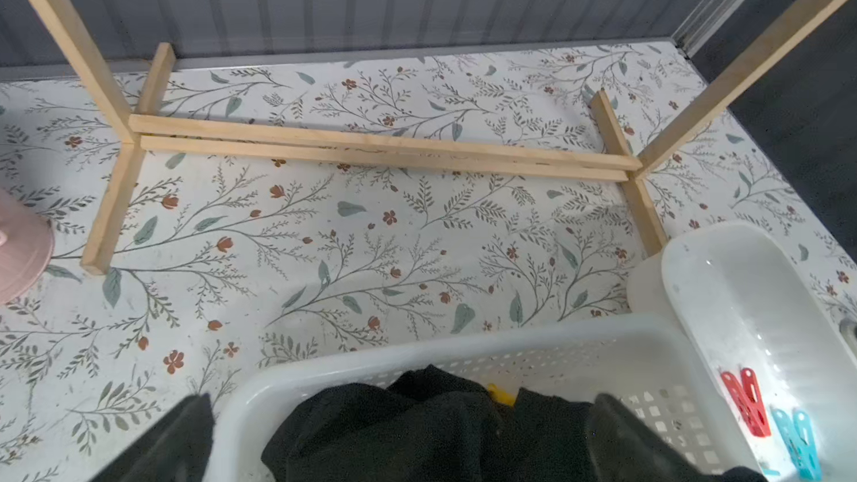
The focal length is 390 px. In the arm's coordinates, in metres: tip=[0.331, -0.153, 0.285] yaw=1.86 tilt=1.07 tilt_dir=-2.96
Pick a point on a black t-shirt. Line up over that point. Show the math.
Black t-shirt: at (411, 446)
Where the gripper would land: (349, 447)
Offset right in the image ≈ 0.030 m
Offset up in the image ≈ 0.000 m
Image right, in the arm's axes = (cos(yaw), sin(yaw)) = (cos(1.86), sin(1.86)) = (-0.285, 0.958)
Image up, in the arm's axes = (-sin(yaw), cos(yaw)) = (-0.958, -0.285)
Move = offset right * image right + offset up * image up = 0.030 * (-0.285, 0.958) + 0.000 * (-0.958, -0.285) = (-0.009, 0.029) m
New position = tip + move = (0.331, -0.153) + (-0.009, 0.029) = (0.322, -0.124) m
Length of the move = sqrt((-0.009)^2 + 0.029^2) = 0.030 m
Lined up before moving (within 0.02 m)? 0.030 >= 0.02, so no
